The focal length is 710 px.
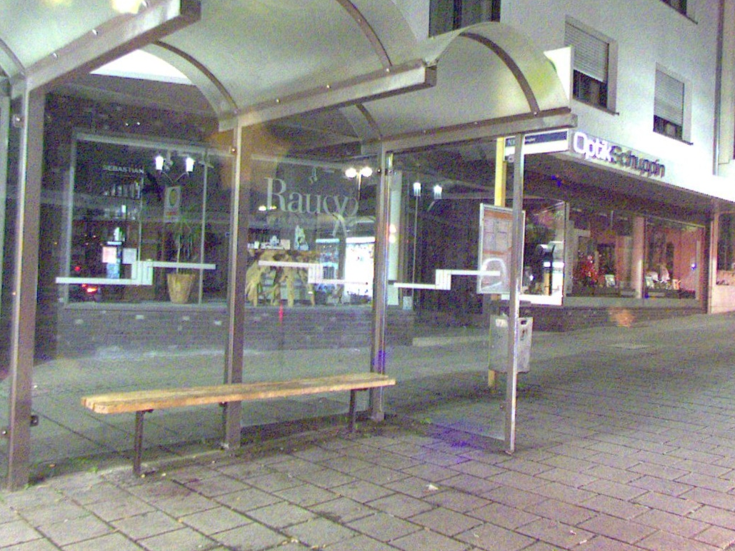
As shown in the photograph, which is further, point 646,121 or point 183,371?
point 646,121

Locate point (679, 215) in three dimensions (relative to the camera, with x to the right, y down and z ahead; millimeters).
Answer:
(7499, -1417, 17855)

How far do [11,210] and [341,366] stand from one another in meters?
4.23

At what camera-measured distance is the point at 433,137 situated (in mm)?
5660

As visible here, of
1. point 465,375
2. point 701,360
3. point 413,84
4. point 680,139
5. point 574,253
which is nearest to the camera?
point 413,84

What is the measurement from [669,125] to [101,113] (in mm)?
14605

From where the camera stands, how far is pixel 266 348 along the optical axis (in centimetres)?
984

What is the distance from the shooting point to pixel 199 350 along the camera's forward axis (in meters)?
9.28

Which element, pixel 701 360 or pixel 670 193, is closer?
pixel 701 360

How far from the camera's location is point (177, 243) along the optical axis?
18.5 metres

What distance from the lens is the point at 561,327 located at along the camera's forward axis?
46.5 feet

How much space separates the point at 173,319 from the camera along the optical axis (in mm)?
9114

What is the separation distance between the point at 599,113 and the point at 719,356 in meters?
5.95

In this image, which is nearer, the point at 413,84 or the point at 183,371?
the point at 413,84

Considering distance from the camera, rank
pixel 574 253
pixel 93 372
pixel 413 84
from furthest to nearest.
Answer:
pixel 574 253 > pixel 93 372 > pixel 413 84

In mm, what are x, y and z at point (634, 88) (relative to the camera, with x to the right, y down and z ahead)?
(5723, -3913, 15812)

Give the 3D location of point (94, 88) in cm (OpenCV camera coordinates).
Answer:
(-327, -215, 819)

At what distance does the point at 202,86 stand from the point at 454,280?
239 centimetres

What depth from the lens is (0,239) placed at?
773cm

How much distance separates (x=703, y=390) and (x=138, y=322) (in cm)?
658

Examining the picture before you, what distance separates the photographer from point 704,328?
14909mm

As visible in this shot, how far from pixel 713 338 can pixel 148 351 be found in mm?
9779

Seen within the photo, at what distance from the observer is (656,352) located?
36.2 ft
